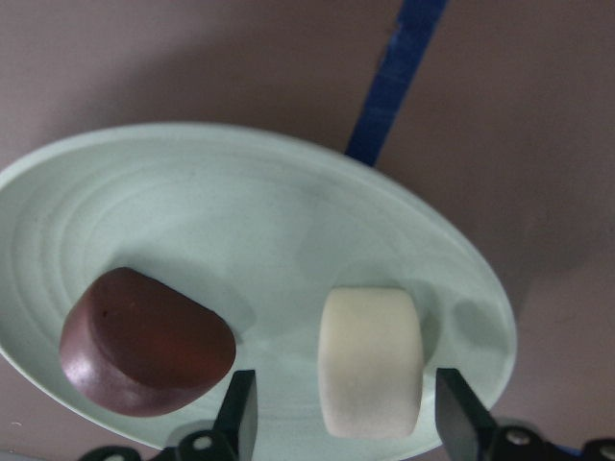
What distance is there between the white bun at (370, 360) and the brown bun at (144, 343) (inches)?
I get 3.1 in.
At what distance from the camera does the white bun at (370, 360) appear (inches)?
It's about 5.8 in away.
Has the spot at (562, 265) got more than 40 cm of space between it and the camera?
nope
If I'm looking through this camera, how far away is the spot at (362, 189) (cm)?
13.3 cm.
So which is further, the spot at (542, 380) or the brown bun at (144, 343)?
The spot at (542, 380) is deeper.
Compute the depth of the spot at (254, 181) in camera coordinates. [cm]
The depth is 14.0 cm.
